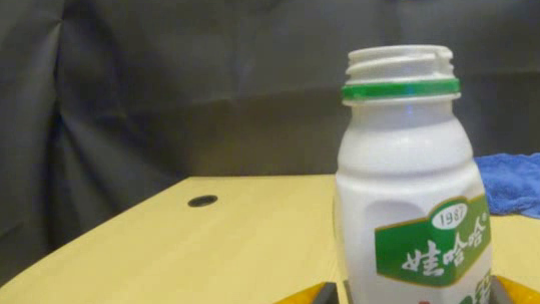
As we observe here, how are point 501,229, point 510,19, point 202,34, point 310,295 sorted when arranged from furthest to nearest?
point 202,34 → point 510,19 → point 501,229 → point 310,295

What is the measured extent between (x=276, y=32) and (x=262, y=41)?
0.096 feet

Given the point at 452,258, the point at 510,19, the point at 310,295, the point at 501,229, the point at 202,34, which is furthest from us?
the point at 202,34

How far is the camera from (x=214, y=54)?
1.926ft

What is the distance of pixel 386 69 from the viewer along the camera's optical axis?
0.082 m

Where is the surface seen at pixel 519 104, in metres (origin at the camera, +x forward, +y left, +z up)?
(0.391, -0.389, 0.089)

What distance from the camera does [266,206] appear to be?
0.457 m

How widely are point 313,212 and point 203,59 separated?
0.392m

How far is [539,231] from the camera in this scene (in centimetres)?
21.4

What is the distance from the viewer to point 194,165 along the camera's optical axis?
657 mm

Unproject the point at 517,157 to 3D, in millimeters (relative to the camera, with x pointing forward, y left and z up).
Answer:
(341, -332, -10)

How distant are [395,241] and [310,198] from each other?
1.254 ft

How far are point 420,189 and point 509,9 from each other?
0.517 metres

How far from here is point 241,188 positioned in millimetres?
571

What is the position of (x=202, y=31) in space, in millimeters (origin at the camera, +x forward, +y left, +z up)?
(590, 151, 257)

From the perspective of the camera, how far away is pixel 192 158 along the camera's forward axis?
65.5cm

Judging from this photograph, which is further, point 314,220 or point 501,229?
point 314,220

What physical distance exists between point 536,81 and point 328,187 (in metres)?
0.399

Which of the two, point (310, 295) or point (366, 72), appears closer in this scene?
point (366, 72)

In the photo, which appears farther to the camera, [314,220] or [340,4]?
[340,4]

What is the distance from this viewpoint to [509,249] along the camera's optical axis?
0.206 metres

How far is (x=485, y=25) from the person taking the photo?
1.271ft

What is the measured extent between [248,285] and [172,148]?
468 millimetres
